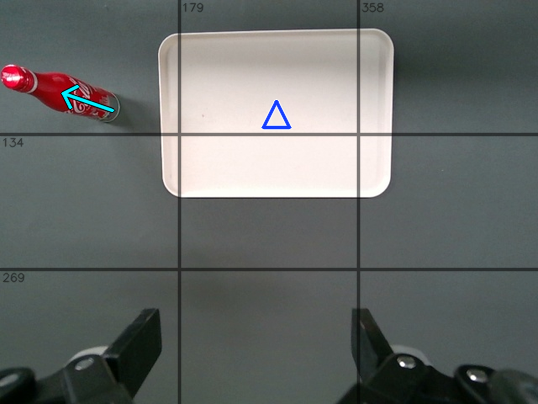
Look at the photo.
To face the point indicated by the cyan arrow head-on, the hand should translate 274 mm left and 164 mm up.
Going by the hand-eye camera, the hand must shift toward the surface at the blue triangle up.
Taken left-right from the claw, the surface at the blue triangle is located 13 mm right.
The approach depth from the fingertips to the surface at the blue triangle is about 402 mm.
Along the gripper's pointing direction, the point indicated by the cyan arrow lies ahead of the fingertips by 299 mm.
